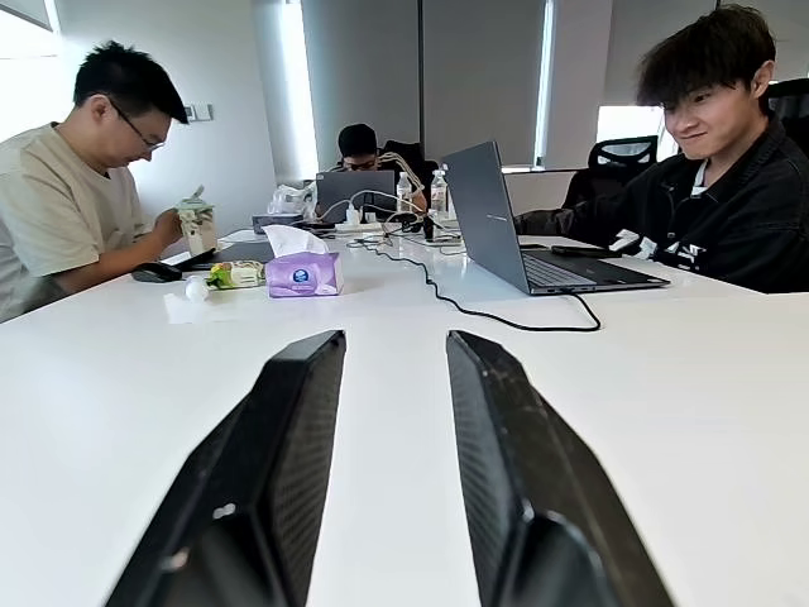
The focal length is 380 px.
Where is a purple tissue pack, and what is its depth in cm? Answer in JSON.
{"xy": [298, 275], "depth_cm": 65.2}
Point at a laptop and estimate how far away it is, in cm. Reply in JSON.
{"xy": [518, 264], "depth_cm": 63.0}
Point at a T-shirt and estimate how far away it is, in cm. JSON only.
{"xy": [66, 214], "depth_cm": 84.6}
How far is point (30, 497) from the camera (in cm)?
25.1
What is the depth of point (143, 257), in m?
0.933
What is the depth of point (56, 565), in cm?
20.5
